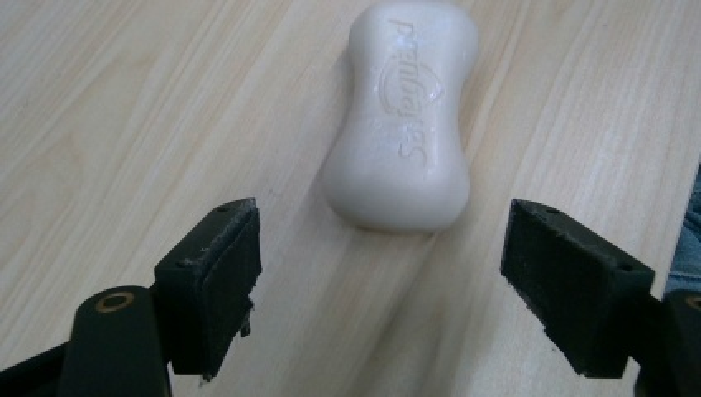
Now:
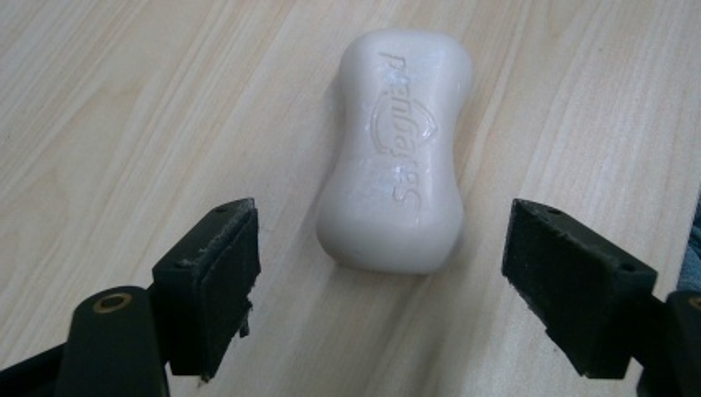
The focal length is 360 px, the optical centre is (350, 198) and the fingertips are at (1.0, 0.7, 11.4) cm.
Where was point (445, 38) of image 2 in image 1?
[453, 7]
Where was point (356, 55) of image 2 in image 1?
[365, 22]
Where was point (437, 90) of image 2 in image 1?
[444, 54]
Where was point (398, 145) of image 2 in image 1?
[404, 106]
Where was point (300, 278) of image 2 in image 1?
[306, 239]
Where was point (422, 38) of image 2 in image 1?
[430, 6]
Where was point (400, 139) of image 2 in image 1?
[407, 100]
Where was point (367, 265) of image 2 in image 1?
[374, 221]
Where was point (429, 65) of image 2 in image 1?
[436, 31]
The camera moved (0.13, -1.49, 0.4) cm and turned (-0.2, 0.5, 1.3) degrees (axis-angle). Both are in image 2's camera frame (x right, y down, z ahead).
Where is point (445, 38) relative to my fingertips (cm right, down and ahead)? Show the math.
Same point in image 1: (453, 7)
Lens distortion: small
Corrected for the turn = (453, 7) rotated by (0.2, -0.5, -1.3) degrees = (445, 4)
Parallax in y = 4 − 38 = -34 px
Pixels from centre = 4 − 198 = -194 px
Depth = (focal length × move down − pixels from centre × move ahead) / parallax = (360 × (-1.49) − (-194) × 0.4) / (-34) = (-536.4 − (-77.6)) / (-34) = -458.8 / (-34) = 13.5 cm
Right of the camera = (x − centre x) × depth / focal length = (445 − 350) × 13.5 / 360 = 3.6 cm
Down from the camera = (y − centre y) × depth / focal length = (38 − 198) × 13.5 / 360 = -6.0 cm
Offset = (right, down, depth) − fingertips = (3.6, -6.0, 13.5) − (1.0, 0.7, 11.4) = (2.6, -6.7, 2.1) cm
Between the fingers? no
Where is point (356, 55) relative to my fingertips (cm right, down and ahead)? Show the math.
Same point in image 1: (365, 22)
Lens distortion: small
Corrected for the turn = (365, 22) rotated by (0.2, -0.5, -1.3) degrees = (358, 20)
Parallax in y = 20 − 55 = -35 px
Pixels from centre = 20 − 198 = -178 px
Depth = (focal length × move down − pixels from centre × move ahead) / parallax = (360 × (-1.49) − (-178) × 0.4) / (-35) = (-536.4 − (-71.2)) / (-35) = -465.2 / (-35) = 13.3 cm
Right of the camera = (x − centre x) × depth / focal length = (356 − 350) × 13.3 / 360 = 0.2 cm
Down from the camera = (y − centre y) × depth / focal length = (55 − 198) × 13.3 / 360 = -5.3 cm
Offset = (right, down, depth) − fingertips = (0.2, -5.3, 13.3) − (1.0, 0.7, 11.4) = (-0.8, -6.0, 1.9) cm
Between the fingers? no
